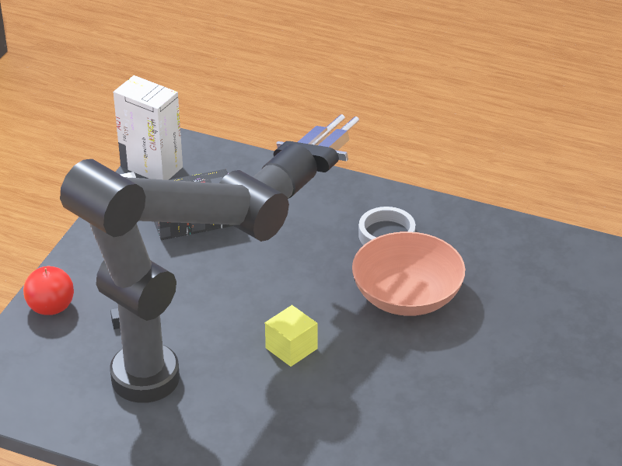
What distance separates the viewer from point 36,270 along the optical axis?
2593 millimetres

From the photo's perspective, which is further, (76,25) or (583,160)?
(76,25)

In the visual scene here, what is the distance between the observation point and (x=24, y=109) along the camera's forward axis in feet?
13.815

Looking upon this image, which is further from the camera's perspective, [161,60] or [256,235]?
[161,60]

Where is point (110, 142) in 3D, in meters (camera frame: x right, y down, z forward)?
(-0.496, -0.224, 4.104)

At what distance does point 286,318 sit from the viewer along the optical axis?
252.4cm

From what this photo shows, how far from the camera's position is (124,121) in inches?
111.34

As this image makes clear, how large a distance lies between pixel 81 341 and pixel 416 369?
520mm

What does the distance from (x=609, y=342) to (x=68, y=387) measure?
2.733 ft

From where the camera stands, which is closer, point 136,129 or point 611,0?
point 136,129

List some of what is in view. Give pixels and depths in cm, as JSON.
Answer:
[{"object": "bowl", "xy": [408, 272], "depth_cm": 267.9}]

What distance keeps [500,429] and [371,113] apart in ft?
6.144

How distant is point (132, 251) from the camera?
7.497 ft

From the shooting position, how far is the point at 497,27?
449.3 cm

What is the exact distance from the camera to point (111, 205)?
218.2 centimetres

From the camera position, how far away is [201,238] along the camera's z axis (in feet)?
9.038

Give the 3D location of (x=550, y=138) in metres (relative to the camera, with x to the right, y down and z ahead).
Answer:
(0.593, -0.234, 4.110)

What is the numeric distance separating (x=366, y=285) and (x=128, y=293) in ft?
1.509
